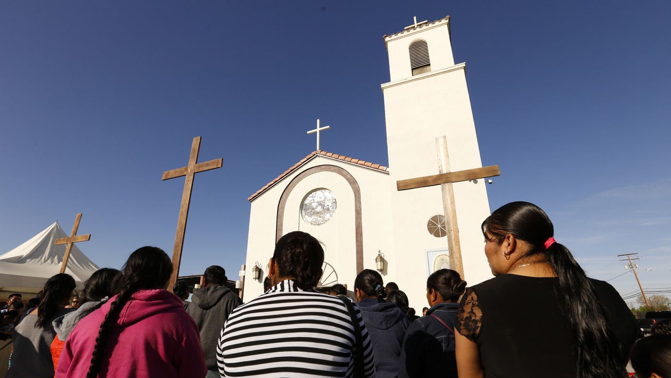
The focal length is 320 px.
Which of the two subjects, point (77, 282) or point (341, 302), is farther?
point (77, 282)

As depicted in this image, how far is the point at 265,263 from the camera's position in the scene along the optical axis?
12867 mm

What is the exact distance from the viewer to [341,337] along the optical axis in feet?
4.68

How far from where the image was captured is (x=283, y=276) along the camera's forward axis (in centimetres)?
166

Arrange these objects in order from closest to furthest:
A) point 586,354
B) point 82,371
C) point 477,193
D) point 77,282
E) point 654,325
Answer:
point 586,354 → point 82,371 → point 654,325 → point 477,193 → point 77,282

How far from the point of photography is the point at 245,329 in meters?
1.46

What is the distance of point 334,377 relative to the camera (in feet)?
4.57

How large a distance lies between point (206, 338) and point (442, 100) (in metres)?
11.0

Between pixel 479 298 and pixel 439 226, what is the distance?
9079 millimetres

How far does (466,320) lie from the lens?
4.86ft

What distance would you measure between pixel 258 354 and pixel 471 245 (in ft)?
30.1

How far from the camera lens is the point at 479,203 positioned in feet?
31.9

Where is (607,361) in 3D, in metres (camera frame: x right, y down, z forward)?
(1.10, 0.70, 1.30)

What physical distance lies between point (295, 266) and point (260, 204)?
13.0m

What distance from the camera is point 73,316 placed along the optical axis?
8.05 feet

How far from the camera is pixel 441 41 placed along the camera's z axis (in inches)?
513

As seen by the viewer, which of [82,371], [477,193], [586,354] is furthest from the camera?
[477,193]

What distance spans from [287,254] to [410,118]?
36.8 feet

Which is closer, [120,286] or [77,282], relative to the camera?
[120,286]

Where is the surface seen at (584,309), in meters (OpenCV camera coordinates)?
(1.03, 0.50, 1.32)

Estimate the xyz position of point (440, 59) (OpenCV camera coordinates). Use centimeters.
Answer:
(417, -514, 1271)

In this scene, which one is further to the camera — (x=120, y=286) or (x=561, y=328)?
(x=120, y=286)

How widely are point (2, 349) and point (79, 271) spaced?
9.90 m
